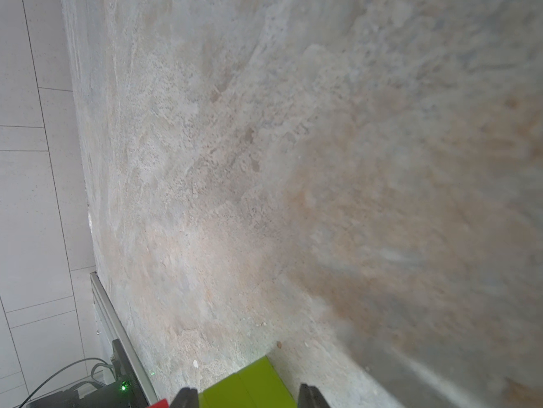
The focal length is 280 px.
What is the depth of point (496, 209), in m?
0.065
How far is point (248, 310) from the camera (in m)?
0.157
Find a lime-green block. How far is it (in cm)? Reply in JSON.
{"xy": [276, 404], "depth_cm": 13.1}
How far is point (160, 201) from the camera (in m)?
0.234
